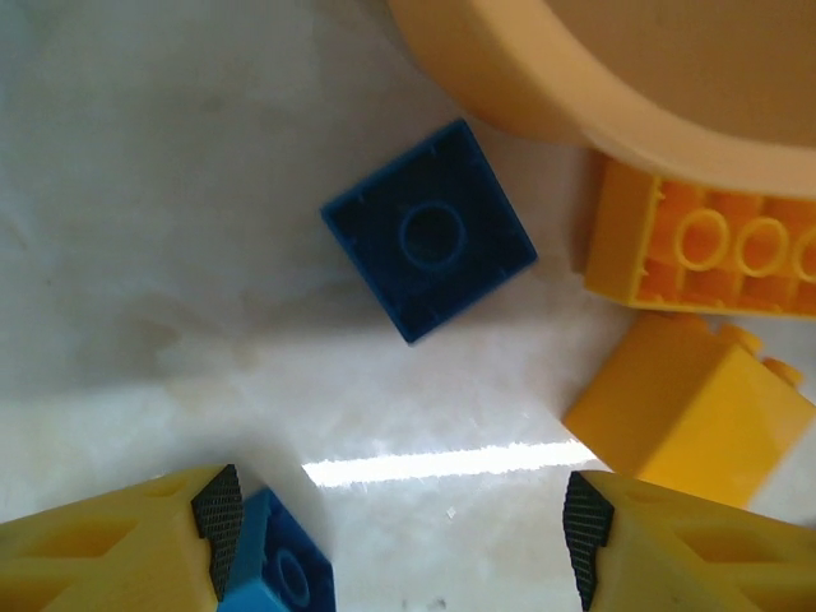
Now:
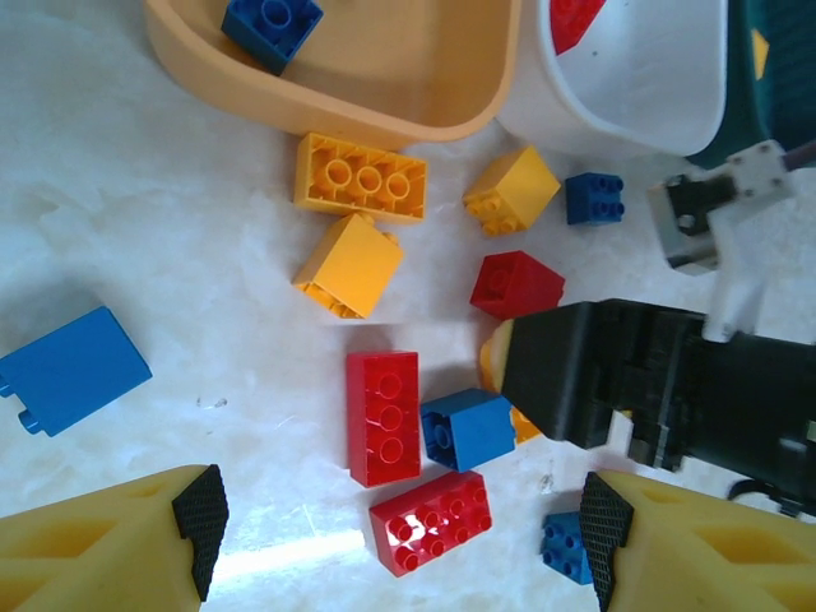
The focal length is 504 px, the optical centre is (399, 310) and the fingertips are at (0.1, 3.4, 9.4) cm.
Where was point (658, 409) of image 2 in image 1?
out of view
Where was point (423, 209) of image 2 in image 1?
out of view
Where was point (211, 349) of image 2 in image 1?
[424, 529]
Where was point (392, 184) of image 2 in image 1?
[806, 251]
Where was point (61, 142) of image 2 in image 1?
[178, 222]
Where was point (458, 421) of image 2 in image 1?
out of view
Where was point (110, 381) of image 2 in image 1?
out of view
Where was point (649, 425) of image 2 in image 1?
out of view
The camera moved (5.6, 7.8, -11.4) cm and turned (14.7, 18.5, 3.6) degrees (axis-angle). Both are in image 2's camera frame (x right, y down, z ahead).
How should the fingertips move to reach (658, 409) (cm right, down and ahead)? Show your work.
Same point in image 1: out of view, so can't triangulate
Depth ≈ 18.6 cm
Right of the camera = (x - centre x) × depth / focal length = (658 - 399) × 18.6 / 504 = 9.6 cm
Down from the camera = (y - centre y) × depth / focal length = (409 - 310) × 18.6 / 504 = 3.7 cm
From the fingertips = (right, down, depth) - fingertips = (9.6, 3.7, 18.6) - (0.1, 3.4, 9.4) = (9.5, 0.3, 9.2) cm
Between the fingers? no
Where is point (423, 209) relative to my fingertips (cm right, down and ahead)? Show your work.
Same point in image 1: out of view, so can't triangulate
Depth ≈ 25.7 cm
Right of the camera = (x - centre x) × depth / focal length = (423 - 399) × 25.7 / 504 = 1.2 cm
Down from the camera = (y - centre y) × depth / focal length = (209 - 310) × 25.7 / 504 = -5.2 cm
From the fingertips = (right, down, depth) - fingertips = (1.2, -5.2, 25.7) - (0.1, 3.4, 9.4) = (1.1, -8.6, 16.3) cm
Between the fingers? no
